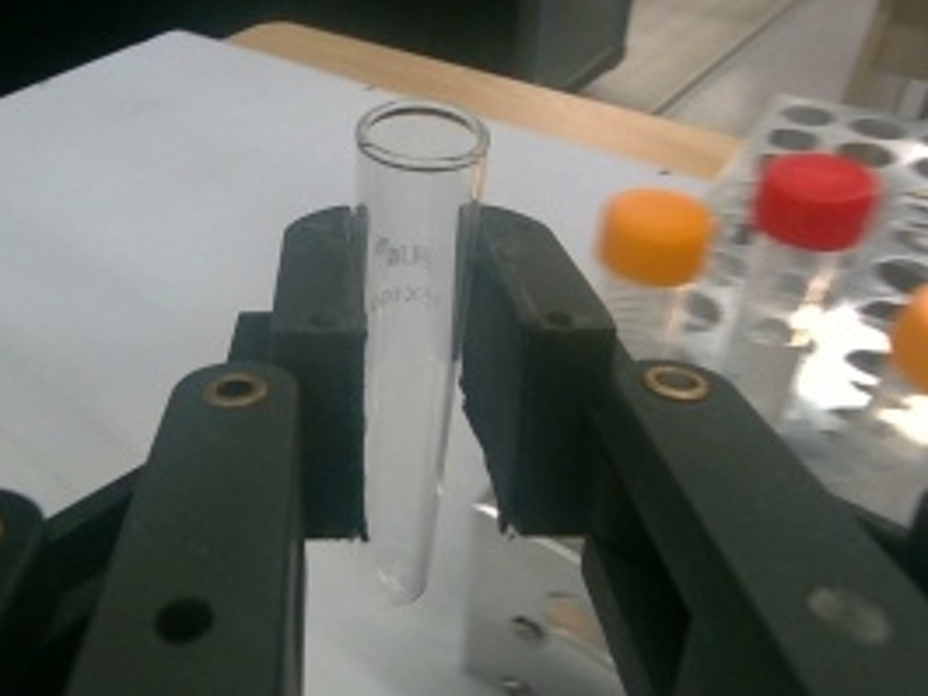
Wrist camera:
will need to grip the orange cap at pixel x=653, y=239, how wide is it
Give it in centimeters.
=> That'd be about 1.9 centimeters.
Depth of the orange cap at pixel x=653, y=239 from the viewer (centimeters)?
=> It's about 14.4 centimeters away.
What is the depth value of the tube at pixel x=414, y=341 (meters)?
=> That's 0.092 meters.
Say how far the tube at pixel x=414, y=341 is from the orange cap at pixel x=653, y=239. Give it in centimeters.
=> Around 7.3 centimeters.
